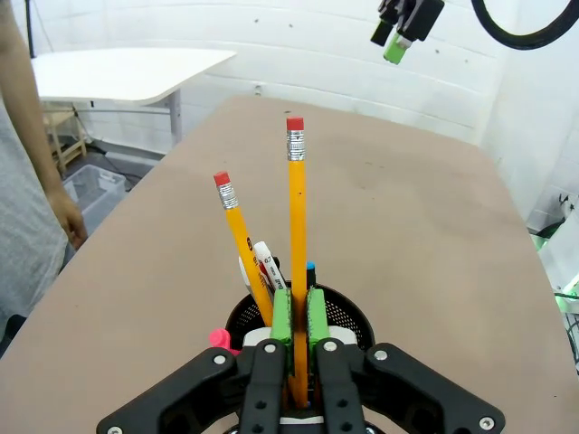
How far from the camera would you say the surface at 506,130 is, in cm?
136.6 centimeters
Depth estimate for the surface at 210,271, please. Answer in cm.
31.3 centimeters
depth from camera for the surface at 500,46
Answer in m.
1.142 meters
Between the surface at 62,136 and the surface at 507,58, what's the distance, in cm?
282.9 centimeters
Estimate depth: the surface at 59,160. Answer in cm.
176.7 centimeters
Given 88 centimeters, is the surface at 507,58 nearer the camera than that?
no
